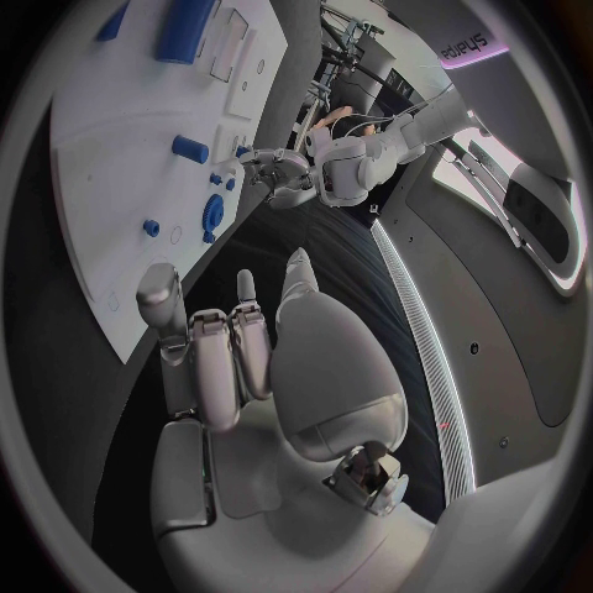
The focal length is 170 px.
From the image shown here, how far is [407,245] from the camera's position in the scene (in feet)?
6.04

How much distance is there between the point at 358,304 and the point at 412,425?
72.7cm

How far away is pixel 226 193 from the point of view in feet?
1.04

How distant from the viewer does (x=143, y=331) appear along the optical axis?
0.19 metres

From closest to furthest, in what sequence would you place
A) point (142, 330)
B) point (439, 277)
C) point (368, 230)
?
point (142, 330), point (439, 277), point (368, 230)

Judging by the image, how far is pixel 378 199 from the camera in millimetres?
2693

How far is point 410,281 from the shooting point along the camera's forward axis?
1578 millimetres

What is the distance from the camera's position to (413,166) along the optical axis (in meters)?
2.07

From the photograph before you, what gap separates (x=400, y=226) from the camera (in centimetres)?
207.6

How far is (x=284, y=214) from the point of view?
139.5 cm

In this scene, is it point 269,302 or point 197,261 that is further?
point 269,302

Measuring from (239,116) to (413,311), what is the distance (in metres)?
1.73

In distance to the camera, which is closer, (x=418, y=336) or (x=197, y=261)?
(x=197, y=261)

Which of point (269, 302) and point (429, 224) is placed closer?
point (269, 302)

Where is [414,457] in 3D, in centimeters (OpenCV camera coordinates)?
(64.7, 68.1, 57.3)

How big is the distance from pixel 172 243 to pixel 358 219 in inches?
126.05

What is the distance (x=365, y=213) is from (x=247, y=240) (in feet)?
8.72

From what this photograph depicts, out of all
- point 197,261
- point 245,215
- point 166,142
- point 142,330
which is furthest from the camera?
point 245,215

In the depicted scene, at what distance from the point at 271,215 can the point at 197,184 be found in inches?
44.66

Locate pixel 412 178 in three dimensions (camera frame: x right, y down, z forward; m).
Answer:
(1.986, -1.562, 2.059)

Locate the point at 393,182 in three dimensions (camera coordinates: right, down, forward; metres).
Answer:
(1.921, -1.730, 2.518)

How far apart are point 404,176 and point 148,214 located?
3.51 meters

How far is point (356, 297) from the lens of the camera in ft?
3.84
